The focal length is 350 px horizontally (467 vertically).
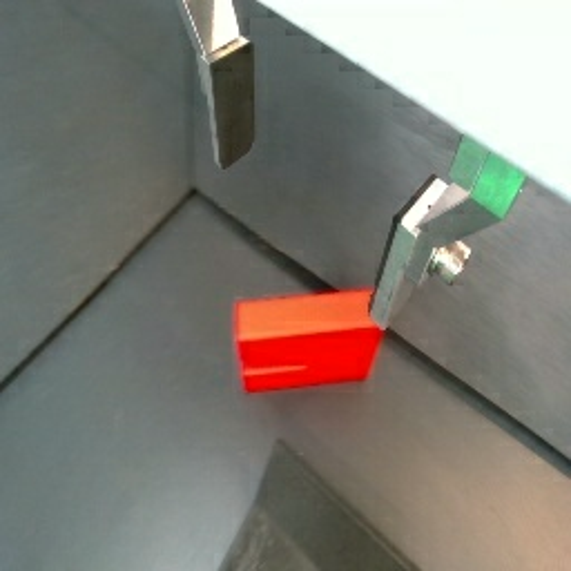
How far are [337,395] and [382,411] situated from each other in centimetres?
3.6

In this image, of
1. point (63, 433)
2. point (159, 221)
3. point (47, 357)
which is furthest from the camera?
point (159, 221)

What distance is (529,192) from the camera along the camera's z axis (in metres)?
0.25

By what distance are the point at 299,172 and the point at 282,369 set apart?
142mm

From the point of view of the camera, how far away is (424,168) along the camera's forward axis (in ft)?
0.92

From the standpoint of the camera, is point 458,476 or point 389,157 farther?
point 389,157

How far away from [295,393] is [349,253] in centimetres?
10.3

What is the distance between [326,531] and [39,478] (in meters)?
0.21

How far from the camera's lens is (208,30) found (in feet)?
0.47

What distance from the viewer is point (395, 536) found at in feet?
0.77

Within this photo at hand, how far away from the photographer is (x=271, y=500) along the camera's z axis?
0.758ft

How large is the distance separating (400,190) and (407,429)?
0.14 metres

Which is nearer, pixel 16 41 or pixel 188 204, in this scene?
pixel 16 41

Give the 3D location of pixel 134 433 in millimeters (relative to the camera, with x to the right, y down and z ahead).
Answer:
(-110, 84, 266)

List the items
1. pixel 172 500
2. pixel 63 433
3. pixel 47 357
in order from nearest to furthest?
pixel 172 500 < pixel 63 433 < pixel 47 357

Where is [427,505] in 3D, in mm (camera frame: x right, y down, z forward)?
(104, 114, 242)

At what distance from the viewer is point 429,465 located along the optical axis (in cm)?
25.5

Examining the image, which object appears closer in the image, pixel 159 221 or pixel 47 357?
pixel 47 357

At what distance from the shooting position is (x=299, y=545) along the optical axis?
0.734 feet

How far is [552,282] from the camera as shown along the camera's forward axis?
0.25 m

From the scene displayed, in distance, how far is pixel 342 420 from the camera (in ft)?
0.89

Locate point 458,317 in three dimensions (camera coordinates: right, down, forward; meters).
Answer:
(0.141, 0.018, 0.274)

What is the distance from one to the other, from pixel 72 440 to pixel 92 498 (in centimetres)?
4.0
